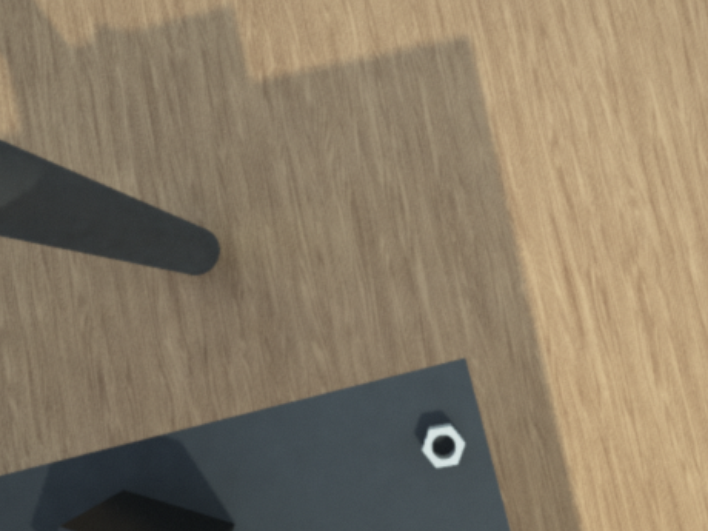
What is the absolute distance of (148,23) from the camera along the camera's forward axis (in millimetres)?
1269

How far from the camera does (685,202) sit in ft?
3.740

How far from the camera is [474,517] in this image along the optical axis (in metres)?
0.282

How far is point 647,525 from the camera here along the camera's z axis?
3.611 feet

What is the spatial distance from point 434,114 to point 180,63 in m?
0.492

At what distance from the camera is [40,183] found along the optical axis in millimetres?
650

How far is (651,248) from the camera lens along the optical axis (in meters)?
1.139

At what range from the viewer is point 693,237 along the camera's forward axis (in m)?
1.133

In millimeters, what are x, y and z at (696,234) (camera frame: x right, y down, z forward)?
(616, -55, 1133)

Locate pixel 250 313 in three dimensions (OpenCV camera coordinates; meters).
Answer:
(-0.188, 0.087, 1.201)

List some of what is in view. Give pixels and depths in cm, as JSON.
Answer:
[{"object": "nut", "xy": [448, 457], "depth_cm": 27.8}]

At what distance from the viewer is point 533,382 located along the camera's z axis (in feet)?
3.741
